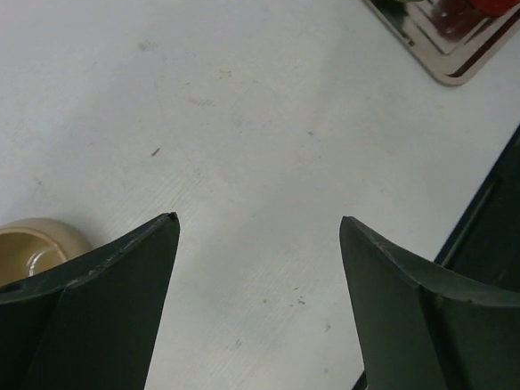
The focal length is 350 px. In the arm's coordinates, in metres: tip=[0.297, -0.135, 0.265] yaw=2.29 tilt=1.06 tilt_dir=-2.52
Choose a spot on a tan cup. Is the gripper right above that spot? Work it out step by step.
Tan cup: at (24, 247)
Where the gripper would land: (227, 234)
Offset right in the picture ≈ -0.189 m
Offset up in the picture ≈ -0.017 m
Picture right, in the arm's axes = (cos(yaw), sin(yaw)) = (cos(2.29), sin(2.29)) = (-0.659, 0.752)
Picture up, in the arm's axes = (-sin(yaw), cos(yaw)) = (-0.752, -0.659)
Move = offset right × picture right + offset up × picture up = -0.189 × (-0.659, 0.752) + (-0.017) × (-0.752, -0.659) = (0.137, -0.131) m
Goal = tip + move = (0.297, -0.135) + (0.137, -0.131) = (0.434, -0.266) m
Length of the move = √(0.137² + (-0.131)²) = 0.190 m
Lined up (within 0.02 m)? 0.190 ≥ 0.02, so no
